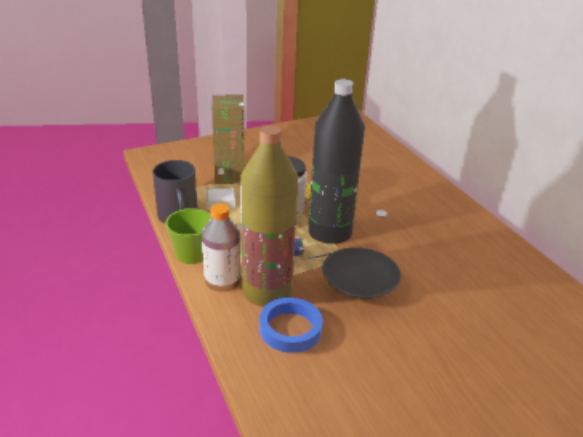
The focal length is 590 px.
- Roughly how far is the mug at (x=173, y=191) from the cup at (x=188, y=224) in the actual scene?
[A] 4.0cm [B] 1.1cm [C] 7.7cm [D] 2.1cm
- [C] 7.7cm
- Roughly how far is the bottle at (x=335, y=167) from the spot at pixel (x=218, y=178) in the actual scene?
[A] 35.2cm [B] 73.2cm [C] 50.8cm
- [A] 35.2cm
- Roughly how far is the spot at pixel (x=64, y=220) from the spot at pixel (x=159, y=212) in the actual scene?
[A] 346.5cm [B] 701.7cm [C] 171.1cm [D] 1421.0cm
- [C] 171.1cm
- Roughly how far is the spot at pixel (x=290, y=296) from the spot at pixel (x=500, y=77) in the actual scene?
[A] 61.1cm [B] 36.1cm
- [A] 61.1cm
- Roughly how far is the spot at pixel (x=367, y=196) from the spot at pixel (x=250, y=196) in the actual scene?
[A] 93.3cm [B] 47.9cm
- [B] 47.9cm
- Pick the nearer of the spot at pixel (x=64, y=220) and the mug at (x=173, y=191).
[A] the spot at pixel (x=64, y=220) [B] the mug at (x=173, y=191)
- [B] the mug at (x=173, y=191)
- In this picture, how far from the camera is the bottle at (x=335, y=167)?
[A] 105.9cm [B] 226.0cm
- [A] 105.9cm
